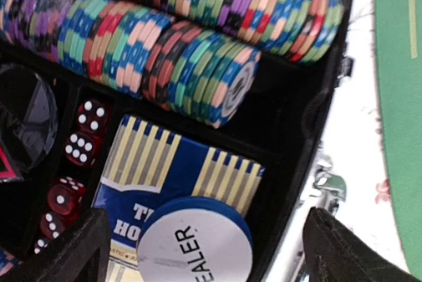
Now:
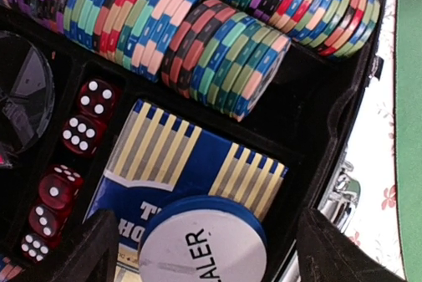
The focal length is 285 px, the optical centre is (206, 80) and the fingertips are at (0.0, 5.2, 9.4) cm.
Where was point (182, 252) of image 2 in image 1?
[173, 248]
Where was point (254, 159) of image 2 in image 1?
[231, 161]
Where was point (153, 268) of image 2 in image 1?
[149, 263]
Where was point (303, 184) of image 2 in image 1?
[284, 182]
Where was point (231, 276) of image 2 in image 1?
[220, 269]
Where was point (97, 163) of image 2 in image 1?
[95, 173]
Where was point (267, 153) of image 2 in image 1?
[244, 155]
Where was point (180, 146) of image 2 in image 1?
[163, 153]
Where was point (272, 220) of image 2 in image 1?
[255, 216]
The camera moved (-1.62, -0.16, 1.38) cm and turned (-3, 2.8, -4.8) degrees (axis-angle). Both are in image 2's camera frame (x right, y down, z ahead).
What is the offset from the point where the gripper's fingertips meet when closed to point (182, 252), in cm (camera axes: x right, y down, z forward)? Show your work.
In image 1: (173, 248)
Lens distortion: too large to triangulate
Depth ≈ 8.7 cm
Right of the camera ≈ -0.8 cm
Down from the camera ≈ 6.0 cm
Offset = (right, down, depth) − fingertips = (-0.8, 6.0, 8.7) − (0.0, 5.2, 9.4) = (-0.8, 0.8, -0.7) cm
Between the fingers? yes
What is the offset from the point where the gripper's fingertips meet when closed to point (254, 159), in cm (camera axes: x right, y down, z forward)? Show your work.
In image 1: (231, 161)
Lens distortion: small
Without the rotation = (231, 161) rotated by (3, -2.8, 4.8) degrees = (211, 146)
Shift in x = 211 − 254 = -43 px
Pixels from centre = 211 − 206 = 5 px
Depth = (focal length × move right − pixels from centre × move ahead) ÷ shift = (285 × (-1.62) − 5 × 1.38) ÷ (-43) = (-461.7 − 6.9) ÷ (-43) = -468.6 ÷ (-43) = 10.9 cm
Right of the camera = (x − centre x) × depth ÷ focal length = (254 − 206) × 10.9 ÷ 285 = 1.8 cm
Down from the camera = (y − centre y) × depth ÷ focal length = (159 − 80) × 10.9 ÷ 285 = 3.0 cm
Offset = (right, down, depth) − fingertips = (1.8, 3.0, 10.9) − (0.0, 5.2, 9.4) = (1.8, -2.2, 1.5) cm
Between the fingers? no
